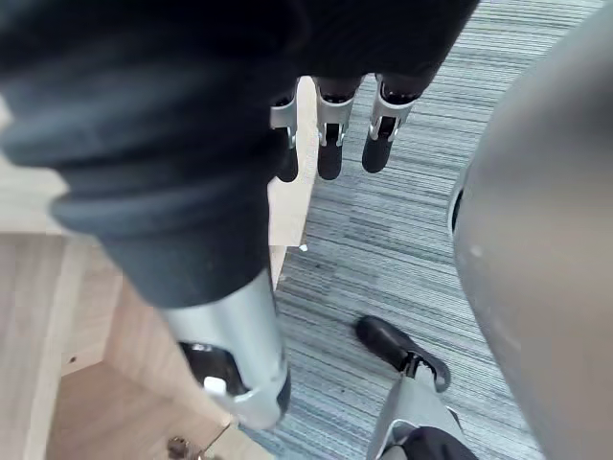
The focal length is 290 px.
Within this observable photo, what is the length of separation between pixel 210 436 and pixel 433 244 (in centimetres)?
58.3

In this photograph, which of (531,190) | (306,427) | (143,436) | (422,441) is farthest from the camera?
(306,427)

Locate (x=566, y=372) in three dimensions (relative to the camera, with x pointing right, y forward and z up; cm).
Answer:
(10.3, 11.0, -5.1)

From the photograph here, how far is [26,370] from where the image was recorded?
0.752 ft

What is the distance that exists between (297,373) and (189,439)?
9.50 inches

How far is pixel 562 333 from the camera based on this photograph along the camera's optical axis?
11.0 cm

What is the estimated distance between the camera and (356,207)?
62.2 cm

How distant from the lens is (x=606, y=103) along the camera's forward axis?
0.326 feet

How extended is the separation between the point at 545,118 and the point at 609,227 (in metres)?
0.050

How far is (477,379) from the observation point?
545 millimetres

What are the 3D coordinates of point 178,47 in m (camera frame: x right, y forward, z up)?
(-0.014, 0.033, 0.022)

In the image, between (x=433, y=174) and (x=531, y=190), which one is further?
(x=433, y=174)

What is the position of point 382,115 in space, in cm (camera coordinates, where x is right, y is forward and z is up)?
(3.5, 11.9, 5.1)

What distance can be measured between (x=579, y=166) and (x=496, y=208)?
3.4 centimetres

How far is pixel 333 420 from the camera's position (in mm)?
621

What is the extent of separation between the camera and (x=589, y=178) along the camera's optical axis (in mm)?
104

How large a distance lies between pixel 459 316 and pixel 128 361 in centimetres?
73.0

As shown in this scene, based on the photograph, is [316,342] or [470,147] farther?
[316,342]

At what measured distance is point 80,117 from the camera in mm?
35

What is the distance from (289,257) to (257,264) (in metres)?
0.608

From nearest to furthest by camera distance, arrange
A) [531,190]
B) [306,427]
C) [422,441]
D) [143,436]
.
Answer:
[531,190]
[422,441]
[143,436]
[306,427]

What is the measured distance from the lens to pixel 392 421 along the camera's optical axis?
1.114 ft

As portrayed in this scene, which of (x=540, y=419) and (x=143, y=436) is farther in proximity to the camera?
(x=143, y=436)
